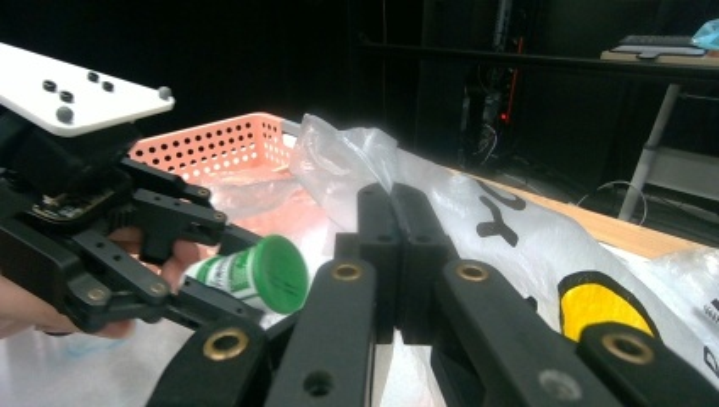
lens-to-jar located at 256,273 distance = 0.16m
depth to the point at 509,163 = 1.96m
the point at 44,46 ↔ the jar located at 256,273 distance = 1.01m
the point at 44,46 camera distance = 0.82m
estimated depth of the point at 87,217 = 0.17m
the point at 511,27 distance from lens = 1.80m
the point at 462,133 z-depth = 1.87m
